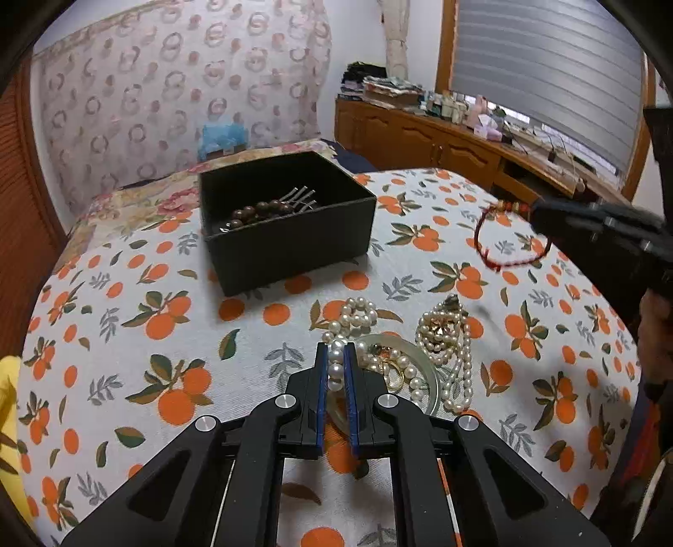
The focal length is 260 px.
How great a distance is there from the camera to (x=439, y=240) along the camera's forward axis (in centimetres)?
25.3

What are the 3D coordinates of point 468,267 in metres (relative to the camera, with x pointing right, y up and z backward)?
(0.127, 0.018, -0.227)

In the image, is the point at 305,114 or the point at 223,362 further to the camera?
the point at 305,114

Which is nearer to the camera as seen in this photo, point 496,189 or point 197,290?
point 197,290

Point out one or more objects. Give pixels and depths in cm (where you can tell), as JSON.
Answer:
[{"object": "round pale green dish", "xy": [427, 370], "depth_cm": 15.2}, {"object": "wooden cabinet", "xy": [442, 143], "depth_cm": 120.9}, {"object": "white pearl necklace", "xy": [356, 314]}, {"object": "black open box", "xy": [286, 219], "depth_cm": 16.3}, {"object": "table", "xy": [126, 337], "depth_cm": 15.0}]

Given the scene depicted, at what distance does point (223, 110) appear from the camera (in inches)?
57.48

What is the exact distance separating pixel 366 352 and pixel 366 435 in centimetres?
8.9

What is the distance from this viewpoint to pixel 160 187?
3.148 ft

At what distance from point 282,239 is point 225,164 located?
119.7cm

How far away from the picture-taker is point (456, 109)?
4.083 ft

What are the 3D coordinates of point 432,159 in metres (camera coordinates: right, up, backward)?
(0.563, 0.742, -1.310)

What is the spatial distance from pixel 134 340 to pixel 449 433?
0.207 meters

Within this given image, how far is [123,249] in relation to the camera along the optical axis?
21.6 cm

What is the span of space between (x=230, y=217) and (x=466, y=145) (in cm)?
132.4

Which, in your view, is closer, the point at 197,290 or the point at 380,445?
the point at 380,445

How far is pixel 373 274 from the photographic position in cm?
21.1

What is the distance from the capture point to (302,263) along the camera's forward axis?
0.648 ft

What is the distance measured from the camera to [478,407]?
13.5 centimetres
